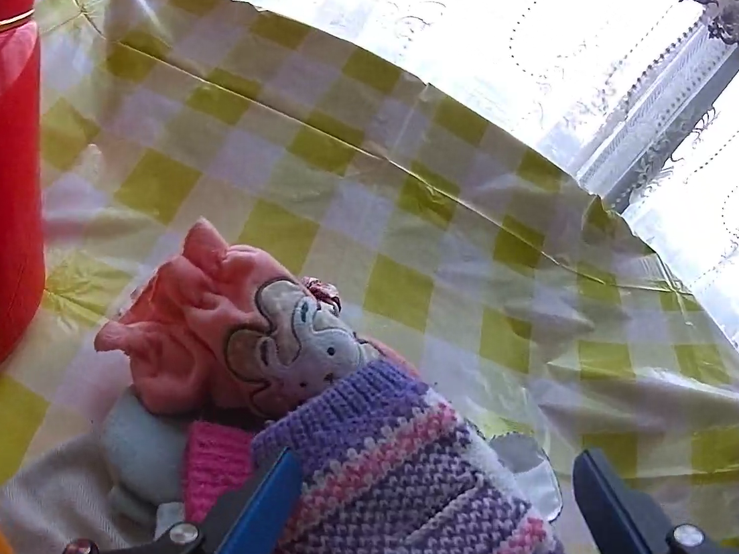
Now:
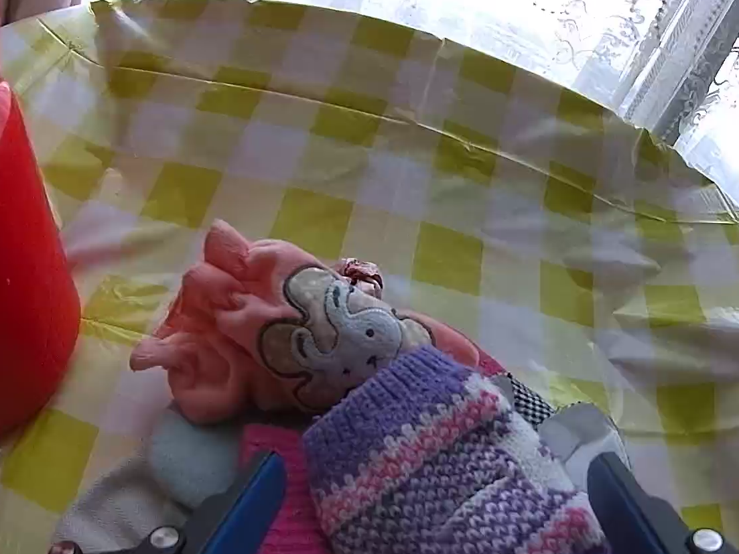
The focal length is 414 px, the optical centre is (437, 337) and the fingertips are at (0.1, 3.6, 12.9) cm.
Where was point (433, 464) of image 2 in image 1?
[399, 474]
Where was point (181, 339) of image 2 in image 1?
[148, 327]
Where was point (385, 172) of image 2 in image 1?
[352, 201]
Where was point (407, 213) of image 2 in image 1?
[367, 244]
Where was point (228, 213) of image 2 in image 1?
[199, 214]
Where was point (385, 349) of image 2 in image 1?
[342, 368]
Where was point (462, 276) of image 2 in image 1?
[410, 311]
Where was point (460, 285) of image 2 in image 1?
[407, 319]
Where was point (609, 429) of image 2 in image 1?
[541, 459]
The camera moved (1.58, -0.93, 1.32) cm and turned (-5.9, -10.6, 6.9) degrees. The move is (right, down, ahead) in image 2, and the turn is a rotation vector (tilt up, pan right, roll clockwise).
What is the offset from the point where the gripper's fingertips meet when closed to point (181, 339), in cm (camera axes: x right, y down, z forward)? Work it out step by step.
In image 1: (148, 327)
Lens distortion: too large to triangulate
Estimated depth ≈ 16.8 cm
Right of the camera ≈ -12.0 cm
Down from the camera ≈ 0.1 cm
From the fingertips = (right, down, depth) − fingertips = (-12.0, 0.1, 16.8) − (0.1, 3.6, 12.9) = (-12.1, -3.5, 3.9) cm
Between the fingers? no
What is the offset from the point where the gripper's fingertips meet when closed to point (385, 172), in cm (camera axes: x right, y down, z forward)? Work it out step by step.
In image 1: (352, 201)
Lens distortion: too large to triangulate
Estimated depth ≈ 32.6 cm
Right of the camera ≈ -4.4 cm
Down from the camera ≈ -13.8 cm
From the fingertips = (right, down, depth) − fingertips = (-4.4, -13.8, 32.6) − (0.1, 3.6, 12.9) = (-4.5, -17.4, 19.7) cm
Between the fingers? no
